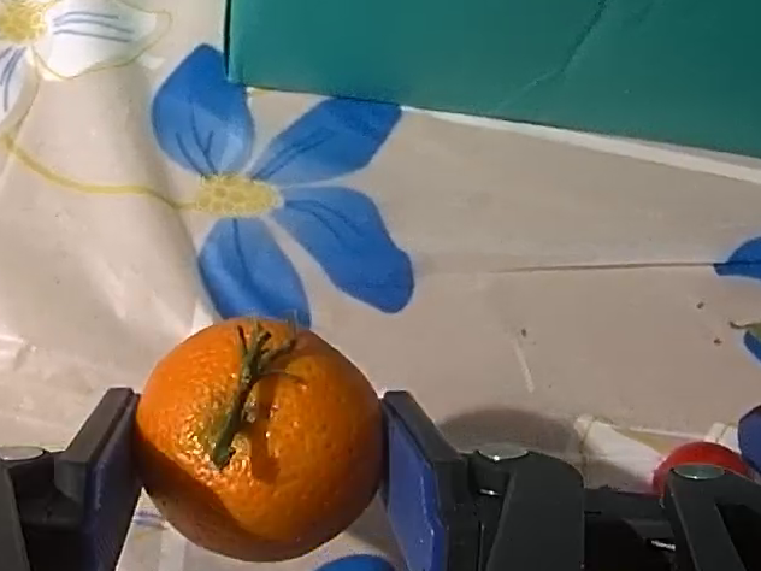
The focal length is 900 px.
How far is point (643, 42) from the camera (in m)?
0.250
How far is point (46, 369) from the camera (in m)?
0.219
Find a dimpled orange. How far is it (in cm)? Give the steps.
Position in the image: (254, 439)
Edge pixels: (136, 440), (382, 440)
Size in pixels = 382 - 136 = 246 px
Real size ≈ 3.4 cm
Depth = focal length × real size / size in pixels = 900 × 3.4 / 246 = 12.4 cm
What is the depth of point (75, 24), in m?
0.291
